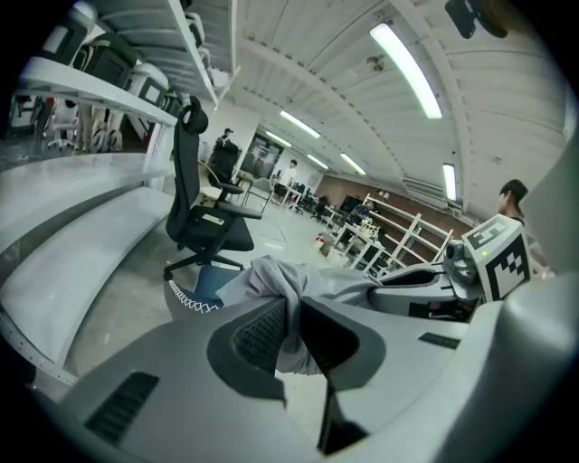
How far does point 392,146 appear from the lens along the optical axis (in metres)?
2.448

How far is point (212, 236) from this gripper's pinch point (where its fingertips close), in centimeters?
83.1

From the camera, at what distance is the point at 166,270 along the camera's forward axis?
71.7cm

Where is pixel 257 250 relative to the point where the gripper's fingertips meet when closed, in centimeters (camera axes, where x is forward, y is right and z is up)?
(159.5, -44.1, -22.0)

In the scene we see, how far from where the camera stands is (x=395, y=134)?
198.3cm

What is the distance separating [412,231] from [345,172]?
325.2 centimetres

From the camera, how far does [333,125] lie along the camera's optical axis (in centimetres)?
289.5

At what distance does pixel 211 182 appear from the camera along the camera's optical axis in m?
1.939

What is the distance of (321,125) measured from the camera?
125.34 inches

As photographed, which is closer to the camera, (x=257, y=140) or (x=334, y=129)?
(x=334, y=129)

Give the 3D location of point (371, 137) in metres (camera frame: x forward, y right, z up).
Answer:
(2.423, 1.764, 2.047)

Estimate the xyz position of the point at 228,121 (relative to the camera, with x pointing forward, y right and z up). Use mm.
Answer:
(3542, -2046, 3527)

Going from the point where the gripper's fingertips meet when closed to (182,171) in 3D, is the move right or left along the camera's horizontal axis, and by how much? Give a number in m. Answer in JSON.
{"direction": "left", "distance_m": 0.514}

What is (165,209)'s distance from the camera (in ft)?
3.758

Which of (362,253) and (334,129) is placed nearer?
(362,253)

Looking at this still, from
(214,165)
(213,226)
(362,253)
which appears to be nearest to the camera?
(213,226)

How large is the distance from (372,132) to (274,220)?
293.2cm

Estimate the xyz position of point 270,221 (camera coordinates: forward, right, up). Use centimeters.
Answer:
(283.7, -44.5, 17.9)

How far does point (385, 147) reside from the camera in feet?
8.477

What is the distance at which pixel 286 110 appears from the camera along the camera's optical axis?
320.3 centimetres

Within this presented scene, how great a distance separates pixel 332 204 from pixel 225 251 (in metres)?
4.330

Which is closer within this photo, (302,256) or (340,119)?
(302,256)

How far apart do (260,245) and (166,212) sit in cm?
119.8

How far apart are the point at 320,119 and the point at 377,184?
2.918 meters

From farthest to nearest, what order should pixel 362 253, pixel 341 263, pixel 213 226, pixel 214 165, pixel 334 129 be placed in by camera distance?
pixel 334 129, pixel 341 263, pixel 362 253, pixel 214 165, pixel 213 226

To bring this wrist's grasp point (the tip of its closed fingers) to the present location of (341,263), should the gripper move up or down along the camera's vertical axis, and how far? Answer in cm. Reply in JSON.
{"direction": "down", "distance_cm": 60.7}

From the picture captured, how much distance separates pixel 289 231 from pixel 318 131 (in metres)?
3.276
